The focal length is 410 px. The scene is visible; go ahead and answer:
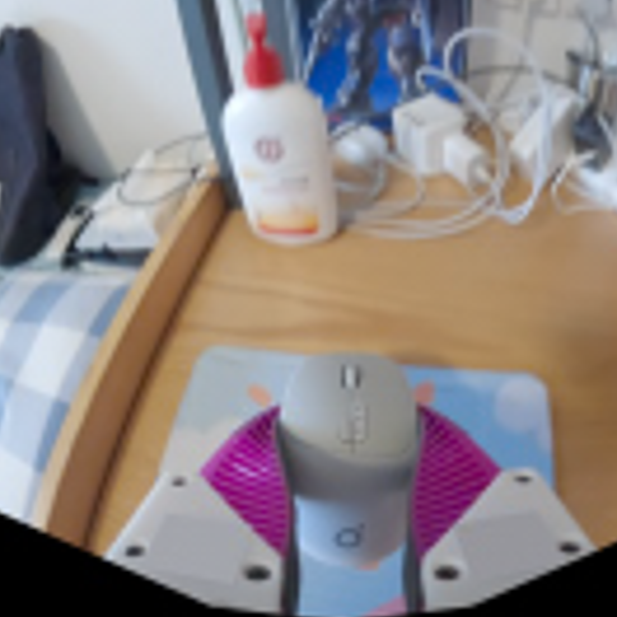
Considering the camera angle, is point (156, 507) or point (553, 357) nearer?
point (156, 507)

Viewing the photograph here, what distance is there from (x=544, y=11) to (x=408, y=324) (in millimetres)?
401

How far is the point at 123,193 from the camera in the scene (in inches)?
19.34

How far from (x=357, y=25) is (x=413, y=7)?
0.210 ft

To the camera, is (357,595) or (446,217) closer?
(357,595)

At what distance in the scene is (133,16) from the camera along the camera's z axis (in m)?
0.456

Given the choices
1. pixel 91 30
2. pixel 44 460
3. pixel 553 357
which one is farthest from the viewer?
pixel 91 30

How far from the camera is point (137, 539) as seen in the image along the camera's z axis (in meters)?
0.076

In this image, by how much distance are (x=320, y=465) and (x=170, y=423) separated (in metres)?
0.193

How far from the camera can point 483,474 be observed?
0.101 metres

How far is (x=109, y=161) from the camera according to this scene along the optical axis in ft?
2.323

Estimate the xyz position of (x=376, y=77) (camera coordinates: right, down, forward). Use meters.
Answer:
(0.072, -0.254, 0.396)

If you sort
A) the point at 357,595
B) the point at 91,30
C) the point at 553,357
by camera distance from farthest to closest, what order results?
the point at 91,30, the point at 553,357, the point at 357,595

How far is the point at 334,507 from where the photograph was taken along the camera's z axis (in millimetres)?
135

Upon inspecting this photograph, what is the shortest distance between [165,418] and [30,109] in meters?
0.629

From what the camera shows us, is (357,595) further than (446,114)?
No

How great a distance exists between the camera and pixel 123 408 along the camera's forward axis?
11.40 inches

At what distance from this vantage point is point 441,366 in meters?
0.282

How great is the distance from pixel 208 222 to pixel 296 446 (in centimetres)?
30.1

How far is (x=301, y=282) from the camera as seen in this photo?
346 mm

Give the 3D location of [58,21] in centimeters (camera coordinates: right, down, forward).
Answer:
(-45.6, -46.8, 46.7)

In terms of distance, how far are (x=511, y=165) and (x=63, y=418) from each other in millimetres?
525

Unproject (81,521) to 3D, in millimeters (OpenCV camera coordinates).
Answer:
(-169, 164, 234)
